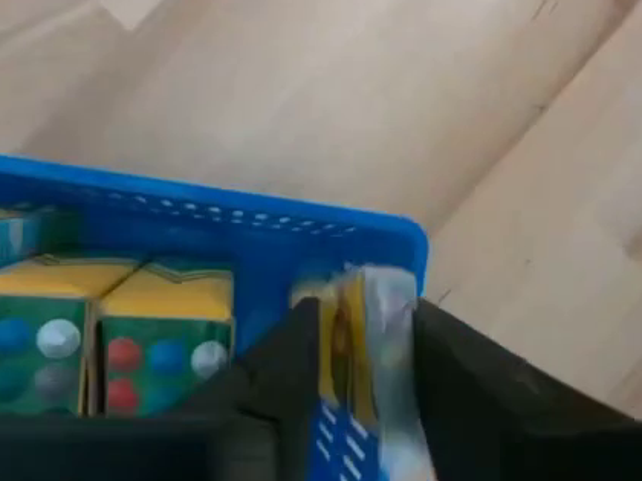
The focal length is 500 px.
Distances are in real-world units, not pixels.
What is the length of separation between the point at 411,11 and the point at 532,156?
0.078 meters

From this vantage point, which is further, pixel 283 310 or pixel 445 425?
pixel 283 310

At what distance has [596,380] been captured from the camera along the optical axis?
223 mm

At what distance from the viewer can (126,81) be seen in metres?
0.181

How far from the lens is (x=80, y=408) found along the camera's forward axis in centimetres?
8.8

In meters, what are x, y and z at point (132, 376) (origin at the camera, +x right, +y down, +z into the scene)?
(-0.035, 0.025, 0.091)

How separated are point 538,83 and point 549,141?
2.5cm

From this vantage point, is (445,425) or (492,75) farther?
(492,75)

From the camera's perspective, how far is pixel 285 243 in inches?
7.65

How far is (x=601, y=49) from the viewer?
0.685 ft

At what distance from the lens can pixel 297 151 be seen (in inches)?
7.58

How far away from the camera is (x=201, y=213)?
0.166 meters

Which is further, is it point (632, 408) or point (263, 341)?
point (632, 408)

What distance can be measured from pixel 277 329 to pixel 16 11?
6.44 inches

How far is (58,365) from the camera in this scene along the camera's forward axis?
8.7 cm

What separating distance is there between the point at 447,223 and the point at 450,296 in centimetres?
3.1

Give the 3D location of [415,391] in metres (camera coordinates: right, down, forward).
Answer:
(0.018, 0.029, 0.095)

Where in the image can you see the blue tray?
(147, 206)
